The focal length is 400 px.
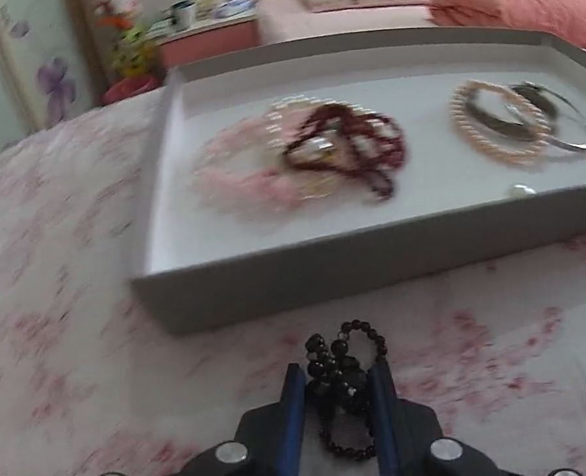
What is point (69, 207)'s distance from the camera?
0.226 m

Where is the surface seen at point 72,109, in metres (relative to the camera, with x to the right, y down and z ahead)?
(-1.010, -0.598, 1.570)

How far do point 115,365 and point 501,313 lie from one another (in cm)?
15.0

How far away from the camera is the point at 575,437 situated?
0.308ft

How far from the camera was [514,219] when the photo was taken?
0.132 meters

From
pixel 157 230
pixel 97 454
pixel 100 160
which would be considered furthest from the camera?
pixel 100 160

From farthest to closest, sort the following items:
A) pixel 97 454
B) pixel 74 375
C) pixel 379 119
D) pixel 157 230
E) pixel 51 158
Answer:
pixel 51 158 → pixel 379 119 → pixel 157 230 → pixel 74 375 → pixel 97 454

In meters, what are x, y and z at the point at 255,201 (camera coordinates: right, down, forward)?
(-0.018, -0.017, 0.191)

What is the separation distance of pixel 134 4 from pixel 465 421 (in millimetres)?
2123

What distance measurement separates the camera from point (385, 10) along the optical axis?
57.00 inches

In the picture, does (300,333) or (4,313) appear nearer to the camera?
(300,333)

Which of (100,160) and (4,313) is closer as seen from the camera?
(4,313)

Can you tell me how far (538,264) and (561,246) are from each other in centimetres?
1.9

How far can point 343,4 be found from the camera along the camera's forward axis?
1.491 metres

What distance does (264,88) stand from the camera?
0.924 feet

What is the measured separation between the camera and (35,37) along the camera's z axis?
1.231 meters

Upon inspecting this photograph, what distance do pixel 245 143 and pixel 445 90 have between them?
147 millimetres

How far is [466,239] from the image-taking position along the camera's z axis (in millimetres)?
135

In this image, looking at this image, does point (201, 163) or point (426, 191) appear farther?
point (201, 163)

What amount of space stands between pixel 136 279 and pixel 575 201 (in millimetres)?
164

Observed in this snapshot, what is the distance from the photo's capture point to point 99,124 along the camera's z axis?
31.0cm

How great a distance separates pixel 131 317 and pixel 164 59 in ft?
6.041

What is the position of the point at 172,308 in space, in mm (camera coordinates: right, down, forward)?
(-42, 24, 134)
